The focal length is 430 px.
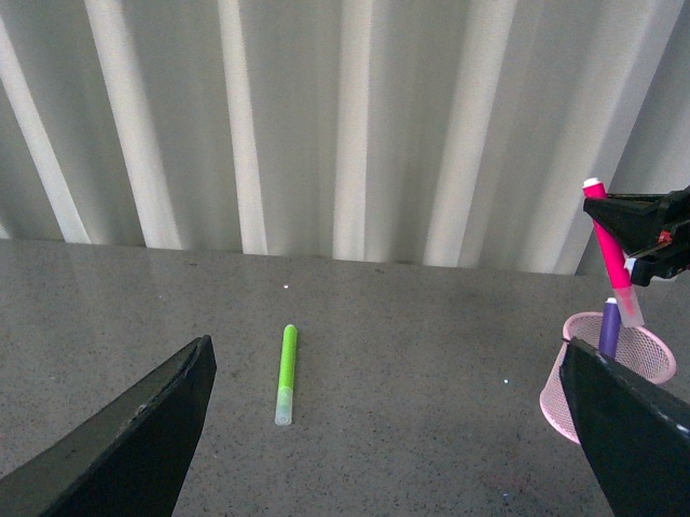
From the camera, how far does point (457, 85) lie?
1.803 feet

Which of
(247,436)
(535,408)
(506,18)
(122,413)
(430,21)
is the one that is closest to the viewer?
(122,413)

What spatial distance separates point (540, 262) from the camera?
68.6cm

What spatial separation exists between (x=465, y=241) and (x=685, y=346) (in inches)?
12.10

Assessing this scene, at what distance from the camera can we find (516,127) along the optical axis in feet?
1.907

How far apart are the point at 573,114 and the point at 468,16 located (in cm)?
19.8

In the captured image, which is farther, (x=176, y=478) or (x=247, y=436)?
(x=247, y=436)

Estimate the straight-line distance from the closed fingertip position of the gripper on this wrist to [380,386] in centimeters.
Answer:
37.7

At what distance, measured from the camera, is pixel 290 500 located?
13.79 inches

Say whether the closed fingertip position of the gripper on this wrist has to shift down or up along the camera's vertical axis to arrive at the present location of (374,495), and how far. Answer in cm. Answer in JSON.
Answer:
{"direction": "down", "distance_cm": 17.1}

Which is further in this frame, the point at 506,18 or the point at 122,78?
the point at 122,78

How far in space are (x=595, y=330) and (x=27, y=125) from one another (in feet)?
2.443

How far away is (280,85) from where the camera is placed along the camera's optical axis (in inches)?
21.95

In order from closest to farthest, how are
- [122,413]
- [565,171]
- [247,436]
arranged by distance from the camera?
[122,413]
[247,436]
[565,171]

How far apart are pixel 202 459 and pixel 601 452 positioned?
0.368m

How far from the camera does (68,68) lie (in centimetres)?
57.4

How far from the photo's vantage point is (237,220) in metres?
0.694

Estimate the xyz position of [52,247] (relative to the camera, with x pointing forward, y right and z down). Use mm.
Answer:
(694, -476, -29)

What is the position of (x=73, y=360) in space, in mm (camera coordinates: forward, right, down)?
(476, -302, 107)

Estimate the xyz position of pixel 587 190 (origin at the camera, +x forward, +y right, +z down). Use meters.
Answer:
(0.340, 0.193, -0.060)

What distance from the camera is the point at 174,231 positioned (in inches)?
26.50

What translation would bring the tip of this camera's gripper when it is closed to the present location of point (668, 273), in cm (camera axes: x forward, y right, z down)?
(21.4, 23.1, -1.5)

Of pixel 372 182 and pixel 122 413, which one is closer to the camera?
pixel 122 413

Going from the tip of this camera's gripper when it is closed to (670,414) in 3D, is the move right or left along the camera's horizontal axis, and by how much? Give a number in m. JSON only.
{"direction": "right", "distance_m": 0.047}

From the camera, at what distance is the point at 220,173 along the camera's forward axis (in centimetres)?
65.8

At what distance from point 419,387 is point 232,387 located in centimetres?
19.9
